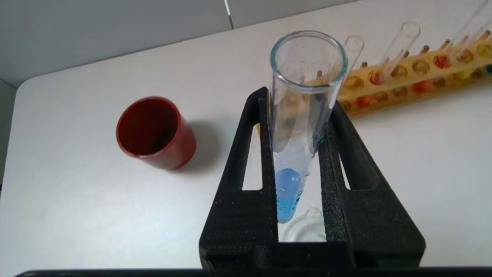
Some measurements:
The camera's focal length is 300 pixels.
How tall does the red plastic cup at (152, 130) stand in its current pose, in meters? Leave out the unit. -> 0.093
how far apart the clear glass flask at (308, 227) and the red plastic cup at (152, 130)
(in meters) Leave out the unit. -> 0.258
